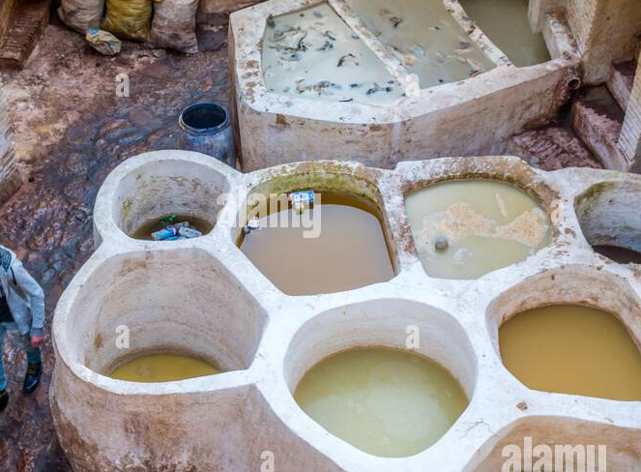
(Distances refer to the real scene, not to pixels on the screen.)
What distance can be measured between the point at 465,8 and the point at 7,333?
5902mm

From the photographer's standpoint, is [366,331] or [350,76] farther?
[350,76]

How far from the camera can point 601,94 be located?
414 inches

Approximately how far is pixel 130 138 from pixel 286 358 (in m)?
4.28

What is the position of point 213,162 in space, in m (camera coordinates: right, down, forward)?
(-0.89, -0.60, 9.08)

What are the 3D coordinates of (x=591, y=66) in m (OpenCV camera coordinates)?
(2.53, -1.59, 10.46)

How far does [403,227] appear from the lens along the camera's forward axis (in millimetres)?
8496

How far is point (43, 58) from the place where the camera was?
12.0 meters

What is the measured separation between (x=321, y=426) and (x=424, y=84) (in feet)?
13.3

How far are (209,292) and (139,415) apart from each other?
4.46 feet

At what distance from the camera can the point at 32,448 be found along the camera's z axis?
8.29m

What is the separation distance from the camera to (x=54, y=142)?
11.0 m

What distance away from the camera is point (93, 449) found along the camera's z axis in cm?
769

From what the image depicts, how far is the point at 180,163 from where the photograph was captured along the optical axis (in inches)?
360

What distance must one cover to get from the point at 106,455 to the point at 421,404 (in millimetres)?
2278

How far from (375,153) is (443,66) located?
139 centimetres

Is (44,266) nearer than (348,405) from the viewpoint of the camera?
No

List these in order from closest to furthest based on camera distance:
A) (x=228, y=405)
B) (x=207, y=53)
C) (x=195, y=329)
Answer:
(x=228, y=405) < (x=195, y=329) < (x=207, y=53)

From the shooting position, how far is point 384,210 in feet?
28.6

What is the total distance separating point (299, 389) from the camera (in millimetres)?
7997

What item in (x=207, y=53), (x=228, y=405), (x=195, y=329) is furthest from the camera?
(x=207, y=53)

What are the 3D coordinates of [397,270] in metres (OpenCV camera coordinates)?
(0.58, 0.26, 8.28)

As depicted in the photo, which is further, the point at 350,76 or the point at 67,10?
the point at 67,10
